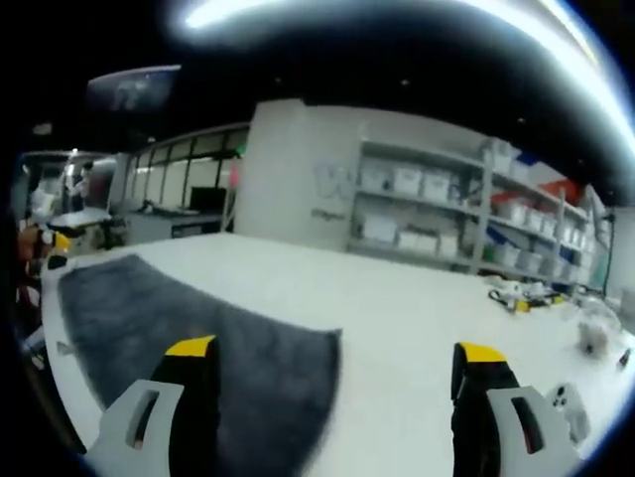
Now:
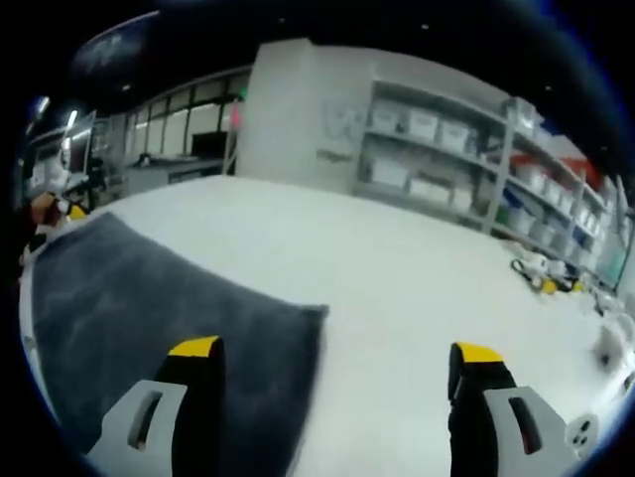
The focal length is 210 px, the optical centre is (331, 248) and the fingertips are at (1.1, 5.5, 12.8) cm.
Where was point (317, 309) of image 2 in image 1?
[333, 332]
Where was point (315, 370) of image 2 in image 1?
[334, 380]
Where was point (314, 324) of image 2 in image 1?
[330, 343]
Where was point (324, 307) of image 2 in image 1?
[338, 330]
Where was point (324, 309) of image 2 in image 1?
[339, 331]
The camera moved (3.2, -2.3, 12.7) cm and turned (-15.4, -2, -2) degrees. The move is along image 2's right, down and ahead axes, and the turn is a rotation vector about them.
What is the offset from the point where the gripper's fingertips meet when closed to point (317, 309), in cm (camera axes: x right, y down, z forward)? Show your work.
In image 1: (333, 332)
Lens distortion: too large to triangulate
Estimated depth ~ 22.4 cm
Right of the camera ~ -1.5 cm
Down from the camera ~ 6.7 cm
From the fingertips = (right, down, depth) - fingertips = (-1.5, 6.7, 22.4) - (1.1, 5.5, 12.8) = (-2.6, 1.2, 9.6) cm
Between the fingers? no
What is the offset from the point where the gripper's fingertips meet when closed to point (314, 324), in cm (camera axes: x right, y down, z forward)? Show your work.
In image 1: (330, 343)
Lens distortion: too large to triangulate
Estimated depth ~ 20.7 cm
Right of the camera ~ -1.8 cm
Down from the camera ~ 7.8 cm
From the fingertips = (right, down, depth) - fingertips = (-1.8, 7.8, 20.7) - (1.1, 5.5, 12.8) = (-2.9, 2.3, 7.9) cm
Between the fingers? no
